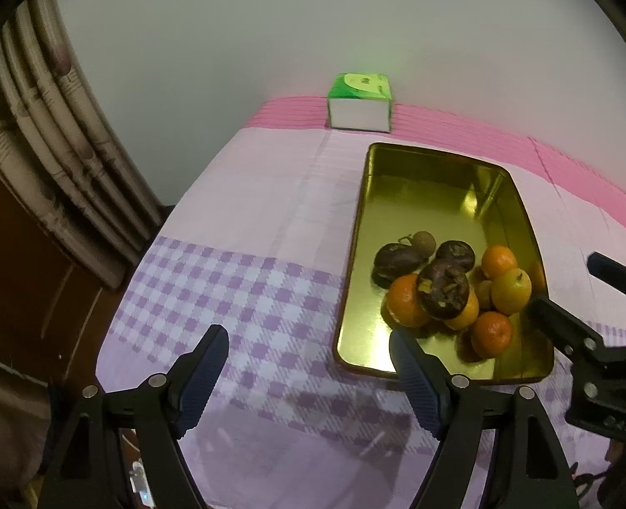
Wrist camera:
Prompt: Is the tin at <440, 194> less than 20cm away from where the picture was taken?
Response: no

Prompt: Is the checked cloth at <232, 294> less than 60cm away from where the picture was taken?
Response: yes

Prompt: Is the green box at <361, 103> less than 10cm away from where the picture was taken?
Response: no

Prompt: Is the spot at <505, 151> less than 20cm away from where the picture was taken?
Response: no

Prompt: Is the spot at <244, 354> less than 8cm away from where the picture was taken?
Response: no

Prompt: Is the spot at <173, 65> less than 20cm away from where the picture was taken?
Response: no

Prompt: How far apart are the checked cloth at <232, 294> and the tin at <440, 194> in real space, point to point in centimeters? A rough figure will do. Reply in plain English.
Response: 26cm

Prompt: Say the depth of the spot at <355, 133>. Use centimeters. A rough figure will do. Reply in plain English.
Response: It's 36cm away.

